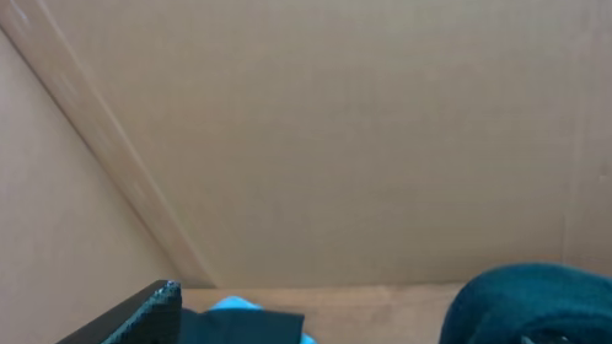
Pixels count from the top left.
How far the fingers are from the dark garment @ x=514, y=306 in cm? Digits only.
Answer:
4.2
